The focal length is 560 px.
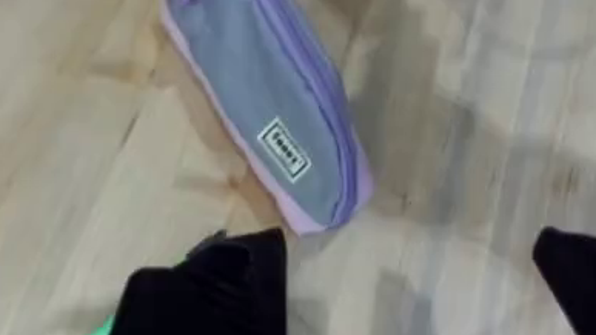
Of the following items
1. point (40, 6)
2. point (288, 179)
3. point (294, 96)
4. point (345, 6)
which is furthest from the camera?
point (345, 6)

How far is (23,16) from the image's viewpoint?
430mm

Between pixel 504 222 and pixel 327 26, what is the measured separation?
210mm

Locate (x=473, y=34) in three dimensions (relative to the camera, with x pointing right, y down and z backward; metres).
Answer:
(0.149, -0.112, -0.488)

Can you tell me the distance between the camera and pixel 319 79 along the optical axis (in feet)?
1.097

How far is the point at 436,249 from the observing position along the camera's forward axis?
1.367ft

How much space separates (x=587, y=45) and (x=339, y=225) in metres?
0.284

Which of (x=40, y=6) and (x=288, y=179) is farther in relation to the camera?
(x=40, y=6)

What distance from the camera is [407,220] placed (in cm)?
42.1

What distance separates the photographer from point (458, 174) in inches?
17.36

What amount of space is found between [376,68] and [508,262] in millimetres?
183

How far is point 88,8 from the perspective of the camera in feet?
1.445

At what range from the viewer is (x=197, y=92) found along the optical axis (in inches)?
16.91

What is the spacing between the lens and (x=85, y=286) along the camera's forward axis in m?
0.368

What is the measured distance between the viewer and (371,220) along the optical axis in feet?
1.366

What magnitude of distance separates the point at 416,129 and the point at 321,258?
0.132m

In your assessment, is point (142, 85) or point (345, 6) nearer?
point (142, 85)

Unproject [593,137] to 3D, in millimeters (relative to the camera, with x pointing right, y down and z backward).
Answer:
(244, -24, -472)

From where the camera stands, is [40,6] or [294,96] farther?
[40,6]

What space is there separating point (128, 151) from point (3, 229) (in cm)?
9.9

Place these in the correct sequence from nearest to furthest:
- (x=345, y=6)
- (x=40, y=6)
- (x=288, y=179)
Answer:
1. (x=288, y=179)
2. (x=40, y=6)
3. (x=345, y=6)

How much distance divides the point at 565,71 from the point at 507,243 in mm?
168

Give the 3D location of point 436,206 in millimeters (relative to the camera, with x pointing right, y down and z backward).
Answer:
(105, 30, -429)
